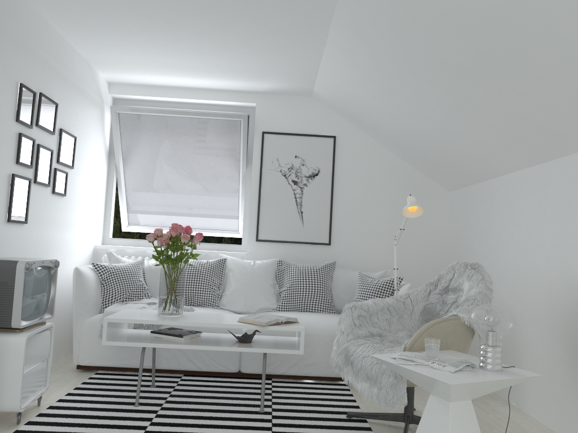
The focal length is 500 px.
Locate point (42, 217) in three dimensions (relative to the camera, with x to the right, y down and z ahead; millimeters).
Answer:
(-1772, 6, 3600)

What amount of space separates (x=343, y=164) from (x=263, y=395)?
2547 mm

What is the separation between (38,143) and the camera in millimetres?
3478

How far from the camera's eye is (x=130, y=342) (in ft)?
9.81

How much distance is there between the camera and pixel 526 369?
3.29m

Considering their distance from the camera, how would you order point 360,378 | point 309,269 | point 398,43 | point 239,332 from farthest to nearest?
1. point 309,269
2. point 239,332
3. point 398,43
4. point 360,378

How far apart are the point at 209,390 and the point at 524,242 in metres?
2.36

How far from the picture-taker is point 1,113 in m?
3.00

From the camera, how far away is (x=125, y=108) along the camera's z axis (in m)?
4.72

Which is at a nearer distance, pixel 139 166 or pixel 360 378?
pixel 360 378

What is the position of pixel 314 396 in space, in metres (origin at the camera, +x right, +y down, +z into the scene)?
(0.17, 1.21, 3.38)

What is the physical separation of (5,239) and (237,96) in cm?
255

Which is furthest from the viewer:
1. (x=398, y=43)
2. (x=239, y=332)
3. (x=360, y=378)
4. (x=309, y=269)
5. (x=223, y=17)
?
(x=309, y=269)

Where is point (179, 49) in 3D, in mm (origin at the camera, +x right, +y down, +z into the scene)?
(-857, -1302, 3908)

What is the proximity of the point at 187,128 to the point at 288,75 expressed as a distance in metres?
1.15

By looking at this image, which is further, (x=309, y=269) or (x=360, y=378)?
(x=309, y=269)

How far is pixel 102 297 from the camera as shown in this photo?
3.93 meters

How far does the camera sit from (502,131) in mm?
3182

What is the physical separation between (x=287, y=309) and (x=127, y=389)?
4.63 ft

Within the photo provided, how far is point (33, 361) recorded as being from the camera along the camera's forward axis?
2763 mm

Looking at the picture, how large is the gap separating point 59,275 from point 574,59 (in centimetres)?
371

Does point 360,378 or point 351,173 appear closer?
point 360,378

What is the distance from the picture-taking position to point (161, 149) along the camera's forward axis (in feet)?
16.2
